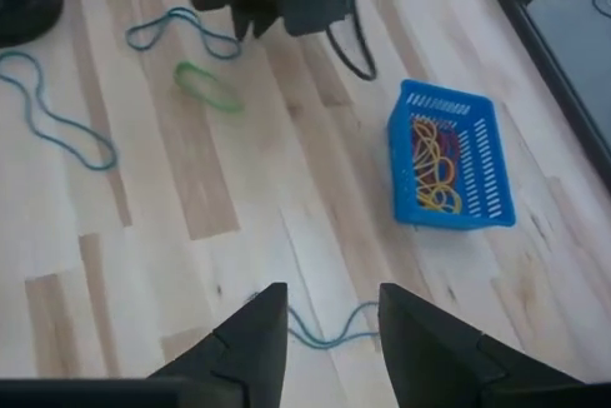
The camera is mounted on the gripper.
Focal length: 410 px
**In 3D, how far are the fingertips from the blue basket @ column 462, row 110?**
0.417 m

